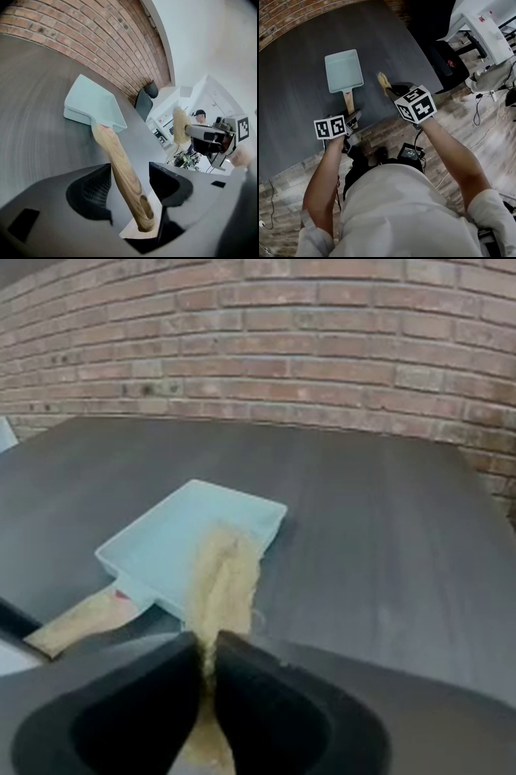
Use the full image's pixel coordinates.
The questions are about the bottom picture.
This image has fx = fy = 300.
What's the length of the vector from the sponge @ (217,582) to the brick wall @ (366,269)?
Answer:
Roughly 72 cm.
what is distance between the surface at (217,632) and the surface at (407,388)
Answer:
72 cm
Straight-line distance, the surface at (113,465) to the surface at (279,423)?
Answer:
approx 43 cm
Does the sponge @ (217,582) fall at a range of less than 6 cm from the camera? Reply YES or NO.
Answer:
NO
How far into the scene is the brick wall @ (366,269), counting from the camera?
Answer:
The brick wall @ (366,269) sits about 51 cm away.
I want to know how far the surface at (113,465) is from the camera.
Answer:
It's about 57 cm away.
